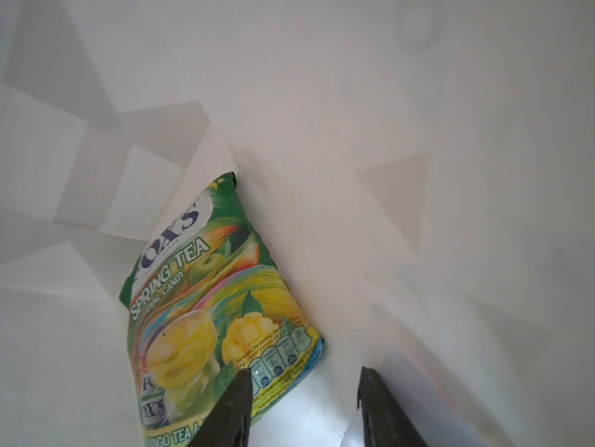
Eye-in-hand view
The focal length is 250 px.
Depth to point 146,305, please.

16.3cm.

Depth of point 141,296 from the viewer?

16.8cm.

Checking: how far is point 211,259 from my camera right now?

15.3cm.

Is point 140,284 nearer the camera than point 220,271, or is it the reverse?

Point 220,271.

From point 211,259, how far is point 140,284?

6.0cm.

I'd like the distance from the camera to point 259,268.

14.8cm.

